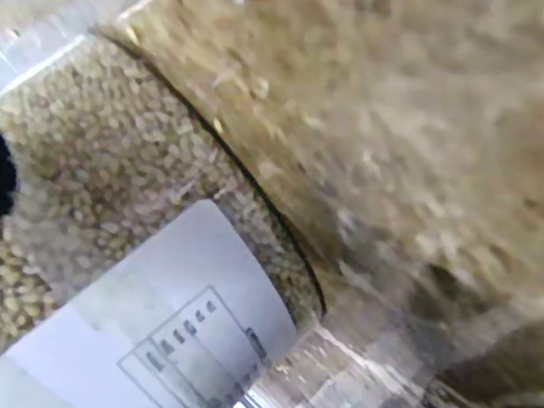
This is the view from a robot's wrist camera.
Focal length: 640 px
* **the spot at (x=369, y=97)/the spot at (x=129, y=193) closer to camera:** the spot at (x=369, y=97)
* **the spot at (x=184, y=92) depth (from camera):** 0.108 m
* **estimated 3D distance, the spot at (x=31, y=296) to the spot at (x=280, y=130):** 0.044 m
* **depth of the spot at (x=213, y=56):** 0.091 m
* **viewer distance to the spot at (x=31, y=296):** 0.095 m
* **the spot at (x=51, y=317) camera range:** 0.095 m
